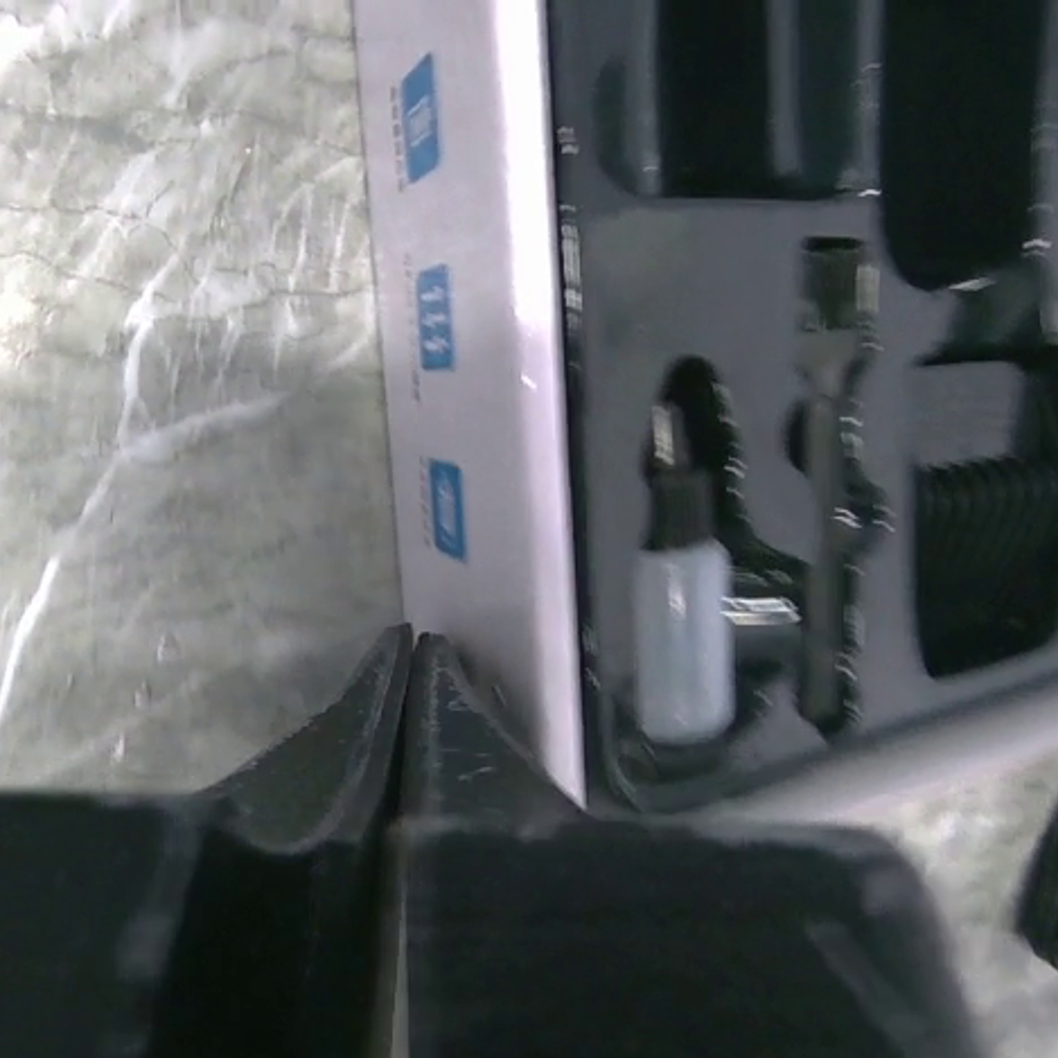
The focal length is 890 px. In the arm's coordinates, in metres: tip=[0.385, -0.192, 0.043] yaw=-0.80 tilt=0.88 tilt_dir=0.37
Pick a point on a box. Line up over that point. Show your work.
Box: at (614, 186)
Where the gripper would land: (361, 623)
Offset right in the picture ~ 0.016 m
Offset up in the picture ~ 0.071 m
Picture right, in the arm's axes = (cos(yaw), sin(yaw)) = (cos(-0.80), sin(-0.80)) = (0.697, -0.717)
Picture up, in the arm's axes = (-sin(yaw), cos(yaw)) = (0.717, 0.697)
Move = offset right * picture right + offset up * picture up = 0.016 * (0.697, -0.717) + 0.071 * (0.717, 0.697) = (0.062, 0.038) m
New position = tip + move = (0.385, -0.192) + (0.062, 0.038) = (0.447, -0.154) m
Length of the move = sqrt(0.062**2 + 0.038**2) = 0.073 m
Lined up to begin with (within 0.02 m)? 0.073 >= 0.02, so no
